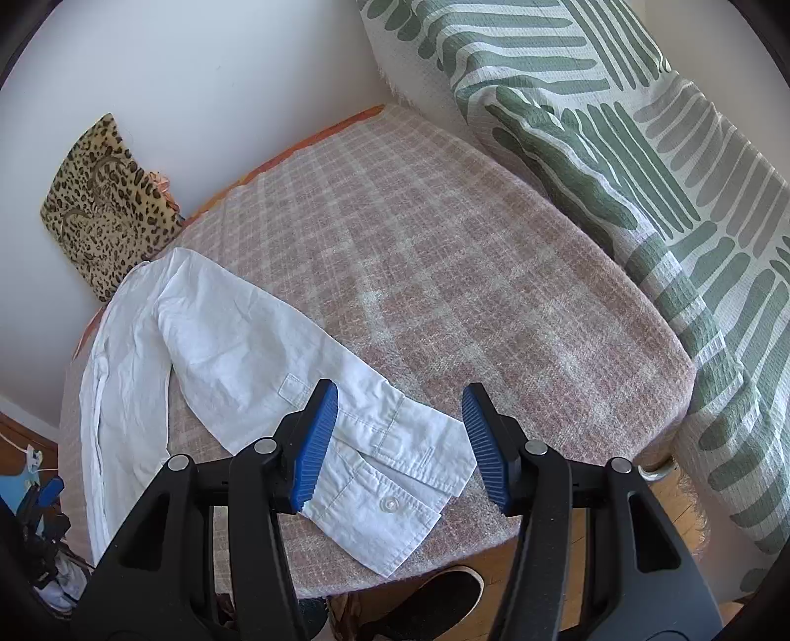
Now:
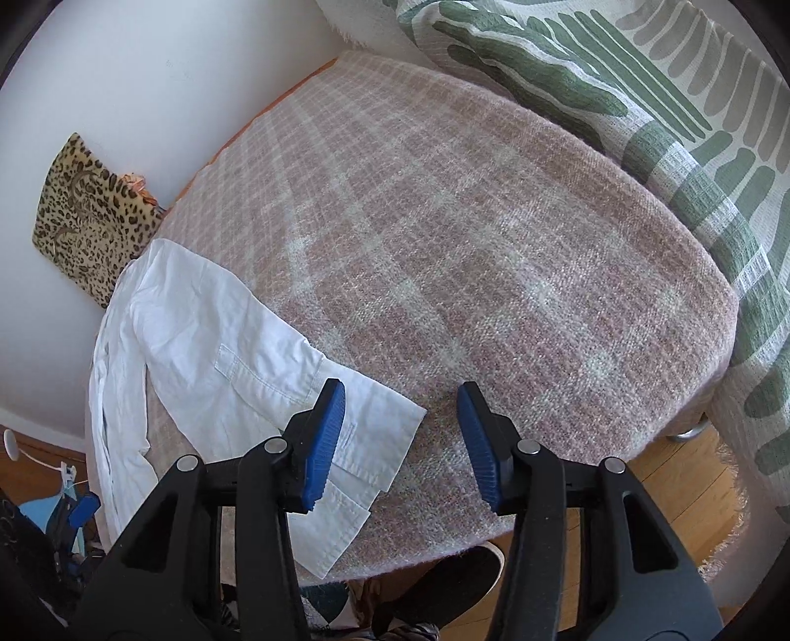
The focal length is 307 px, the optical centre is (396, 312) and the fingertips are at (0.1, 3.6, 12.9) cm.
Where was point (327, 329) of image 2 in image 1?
[405, 374]
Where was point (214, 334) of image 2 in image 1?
[275, 362]
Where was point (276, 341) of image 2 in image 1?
[357, 380]
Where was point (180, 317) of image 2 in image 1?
[222, 337]
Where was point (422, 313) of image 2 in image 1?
[486, 369]
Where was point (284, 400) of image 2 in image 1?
[367, 429]
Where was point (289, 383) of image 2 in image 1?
[371, 415]
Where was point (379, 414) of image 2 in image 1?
[453, 440]
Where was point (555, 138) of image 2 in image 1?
[584, 247]
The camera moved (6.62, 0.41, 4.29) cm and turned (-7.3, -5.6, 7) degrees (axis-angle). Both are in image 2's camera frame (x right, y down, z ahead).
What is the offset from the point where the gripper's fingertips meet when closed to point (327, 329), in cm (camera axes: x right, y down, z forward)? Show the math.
Same point in image 1: (405, 374)
Lens distortion: small
Corrected for the turn = (405, 374) rotated by (7.3, 5.6, -7) degrees = (440, 331)
Disparity in x = 440 - 327 = 113 px
Pixels from centre = 440 - 396 = 44 px
Depth = (focal length · move right - pixels from centre · move ahead) / disparity = (307 · 6.62 - 44 · 4.29) / 113 = (2032.34 - 188.76) / 113 = 1843.58 / 113 = 16.3 cm
Right of the camera = (x - centre x) · depth / focal length = (327 - 396) · 16.3 / 307 = -3.7 cm
Down from the camera = (y - centre y) · depth / focal length = (329 - 312) · 16.3 / 307 = 0.9 cm
Offset = (right, down, depth) - fingertips = (-3.7, 0.9, 16.3) - (0.1, 3.6, 12.9) = (-3.8, -2.7, 3.4) cm
Between the fingers? no
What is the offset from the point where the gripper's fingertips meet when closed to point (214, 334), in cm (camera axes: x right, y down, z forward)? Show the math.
Same point in image 1: (275, 362)
Lens distortion: too large to triangulate
Depth by eye ≈ 18.7 cm
Right of the camera ≈ -12.8 cm
Down from the camera ≈ 1.6 cm
Offset = (right, down, depth) - fingertips = (-12.8, 1.6, 18.7) - (0.1, 3.6, 12.9) = (-12.9, -2.0, 5.8) cm
Between the fingers? no
